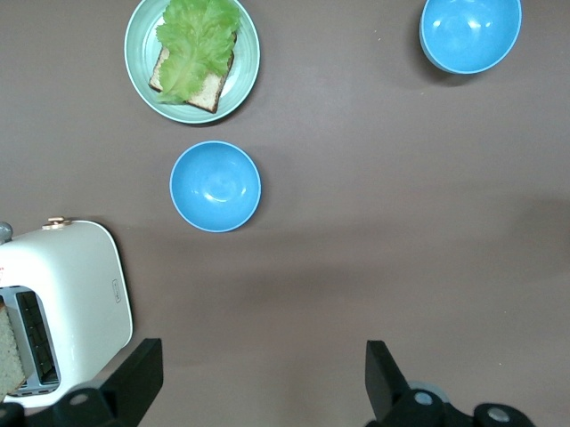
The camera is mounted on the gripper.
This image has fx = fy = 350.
- Distance from camera: which is greater, the point at (121, 91) or the point at (18, 393)?
[A] the point at (18, 393) [B] the point at (121, 91)
- B
- Which of these two is further from the camera: the point at (299, 404), the point at (83, 20)?
[A] the point at (299, 404) [B] the point at (83, 20)
- A
- I want to know how far the point at (91, 175) is from the camera.
[A] 322 millimetres [B] 982 millimetres [C] 563 millimetres [D] 1714 millimetres
- C
- The point at (432, 231): how much farther than the point at (492, 408)?
[A] 277 millimetres [B] 162 millimetres [C] 472 millimetres [D] 95 millimetres
- C
